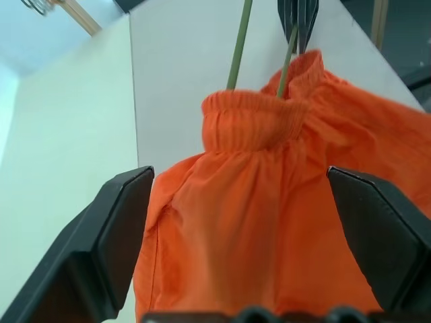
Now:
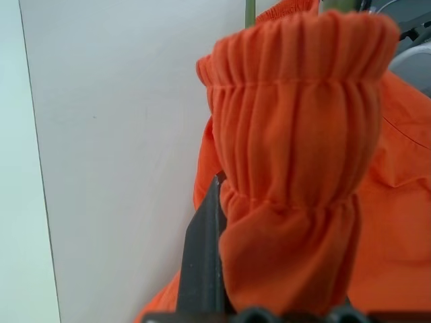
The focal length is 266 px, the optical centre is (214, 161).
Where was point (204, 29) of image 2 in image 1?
[260, 68]
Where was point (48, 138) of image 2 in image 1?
[144, 152]
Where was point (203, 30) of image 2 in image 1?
[258, 69]
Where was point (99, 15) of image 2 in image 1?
[183, 63]
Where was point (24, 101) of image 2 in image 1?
[130, 127]
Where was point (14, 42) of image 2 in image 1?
[127, 86]
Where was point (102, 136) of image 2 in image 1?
[179, 151]
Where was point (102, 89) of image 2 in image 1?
[182, 117]
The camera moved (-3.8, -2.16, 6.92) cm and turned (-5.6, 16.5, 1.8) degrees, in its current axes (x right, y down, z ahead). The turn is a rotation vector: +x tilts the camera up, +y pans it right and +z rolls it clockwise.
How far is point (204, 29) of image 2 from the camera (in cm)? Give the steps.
Match in image 1: (260, 68)
Lens distortion: small
Without the rotation = (260, 68) rotated by (5.6, -16.5, -1.8) degrees = (180, 38)
Disparity in x = 180 - 204 = -24 px
Pixels from centre = 180 - 214 = -34 px
Depth = (focal length * move right - pixels from centre * move ahead) / disparity = (266 * (-3.8) - (-34) * 6.92) / (-24) = (-1010.8 - (-235.28)) / (-24) = -775.52 / (-24) = 32.3 cm
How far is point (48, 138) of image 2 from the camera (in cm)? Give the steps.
Match in image 1: (144, 152)
Lens distortion: small
Without the rotation = (144, 152) rotated by (5.6, -16.5, -1.8) degrees = (51, 127)
Disparity in y = 127 - 138 = -11 px
Pixels from centre = 127 - 161 = -34 px
Depth = (focal length * move down - pixels from centre * move ahead) / disparity = (266 * (-2.16) - (-34) * 6.92) / (-11) = (-574.56 - (-235.28)) / (-11) = -339.28 / (-11) = 30.8 cm
